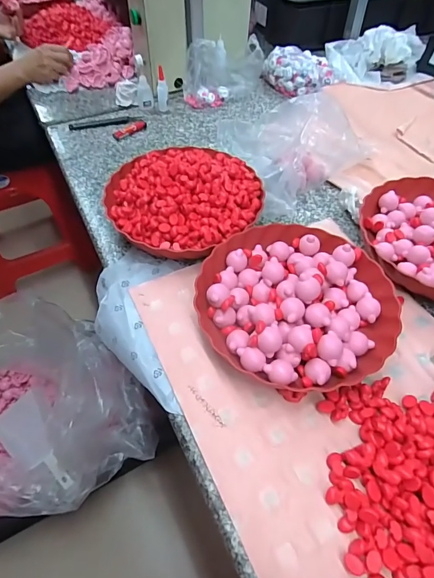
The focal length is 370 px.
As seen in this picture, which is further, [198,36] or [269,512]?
[198,36]

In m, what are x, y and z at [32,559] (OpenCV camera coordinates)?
(-0.462, 0.678, 0.917)

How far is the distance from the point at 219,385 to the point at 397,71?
0.950 meters

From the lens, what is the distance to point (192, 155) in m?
0.587

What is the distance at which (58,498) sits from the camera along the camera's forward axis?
2.691ft

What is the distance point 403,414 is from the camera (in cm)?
38.9

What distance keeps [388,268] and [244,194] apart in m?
0.229

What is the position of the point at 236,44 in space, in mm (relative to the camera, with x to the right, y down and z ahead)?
(47, -602, 902)

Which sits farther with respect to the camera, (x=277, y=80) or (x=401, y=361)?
(x=277, y=80)

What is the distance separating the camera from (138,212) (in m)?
0.542

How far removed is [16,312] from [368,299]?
105.4 centimetres

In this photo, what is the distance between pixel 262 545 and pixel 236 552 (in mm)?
25

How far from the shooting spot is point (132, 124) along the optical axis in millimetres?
764

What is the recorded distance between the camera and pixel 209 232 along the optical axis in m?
0.497

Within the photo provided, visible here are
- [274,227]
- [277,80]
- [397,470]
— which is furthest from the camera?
[277,80]

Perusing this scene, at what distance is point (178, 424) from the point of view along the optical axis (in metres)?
0.404

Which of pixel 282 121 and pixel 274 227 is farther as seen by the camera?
pixel 282 121

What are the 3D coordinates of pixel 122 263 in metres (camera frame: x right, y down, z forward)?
(-0.139, -0.038, 0.541)

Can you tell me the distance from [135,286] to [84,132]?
0.435 m

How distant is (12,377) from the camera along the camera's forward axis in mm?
1022

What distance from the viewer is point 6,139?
1.078 metres

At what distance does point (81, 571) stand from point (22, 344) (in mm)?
603

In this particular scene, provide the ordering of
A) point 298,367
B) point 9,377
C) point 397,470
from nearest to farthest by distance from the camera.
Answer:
point 397,470 < point 298,367 < point 9,377
